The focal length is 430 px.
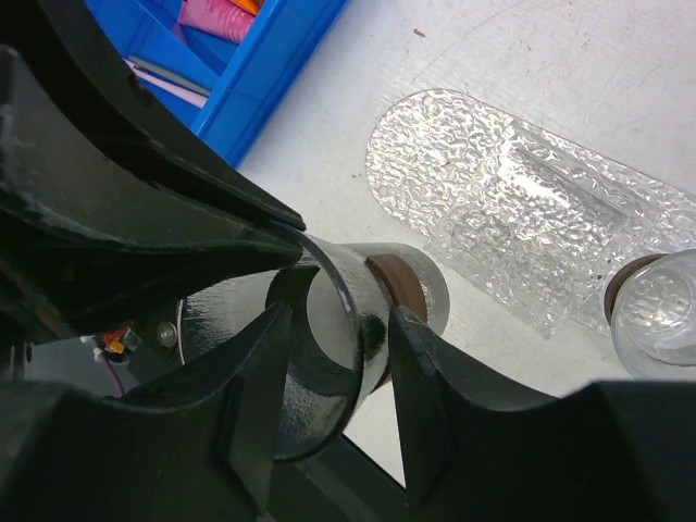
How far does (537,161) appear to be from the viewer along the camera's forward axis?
333 millimetres

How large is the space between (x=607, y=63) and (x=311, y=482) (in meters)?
0.455

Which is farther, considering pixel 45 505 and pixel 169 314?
pixel 169 314

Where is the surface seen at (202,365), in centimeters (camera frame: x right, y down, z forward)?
(-3.0, 2.2, 8.9)

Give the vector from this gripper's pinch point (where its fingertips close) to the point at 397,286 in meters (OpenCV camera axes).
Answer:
(0.023, -0.008, 0.020)

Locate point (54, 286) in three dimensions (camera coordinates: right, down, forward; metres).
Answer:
(-0.074, 0.007, 0.108)

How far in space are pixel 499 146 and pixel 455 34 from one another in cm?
10.0

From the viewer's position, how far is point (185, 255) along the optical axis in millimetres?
128

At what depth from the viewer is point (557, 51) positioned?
0.322 metres

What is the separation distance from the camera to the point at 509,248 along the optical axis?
1.137ft

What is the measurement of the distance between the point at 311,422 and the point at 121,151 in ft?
0.361

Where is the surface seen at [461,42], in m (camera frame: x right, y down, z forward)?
(0.095, -0.177, 0.348)

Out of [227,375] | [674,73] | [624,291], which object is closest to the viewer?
[227,375]

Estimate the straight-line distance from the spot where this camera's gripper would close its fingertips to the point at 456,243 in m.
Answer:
0.236

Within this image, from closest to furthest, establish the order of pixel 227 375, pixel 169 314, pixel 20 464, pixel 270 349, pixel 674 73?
pixel 20 464 → pixel 227 375 → pixel 270 349 → pixel 674 73 → pixel 169 314

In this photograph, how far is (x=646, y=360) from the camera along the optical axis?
9.82 inches

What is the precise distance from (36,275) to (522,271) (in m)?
0.326

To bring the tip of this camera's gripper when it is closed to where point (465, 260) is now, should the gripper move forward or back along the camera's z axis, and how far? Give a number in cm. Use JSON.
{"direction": "forward", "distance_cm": 21.2}

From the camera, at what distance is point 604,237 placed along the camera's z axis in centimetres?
31.9

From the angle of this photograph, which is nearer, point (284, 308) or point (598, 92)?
point (284, 308)

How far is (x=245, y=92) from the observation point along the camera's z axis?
0.369 m

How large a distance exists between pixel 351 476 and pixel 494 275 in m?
0.242

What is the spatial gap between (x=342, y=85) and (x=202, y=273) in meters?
0.300

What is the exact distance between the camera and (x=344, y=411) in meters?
0.128

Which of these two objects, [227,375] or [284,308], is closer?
[227,375]

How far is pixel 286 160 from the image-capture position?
42.0 centimetres

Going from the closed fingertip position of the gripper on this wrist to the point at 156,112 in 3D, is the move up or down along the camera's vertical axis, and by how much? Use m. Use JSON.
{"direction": "up", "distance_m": 0.056}
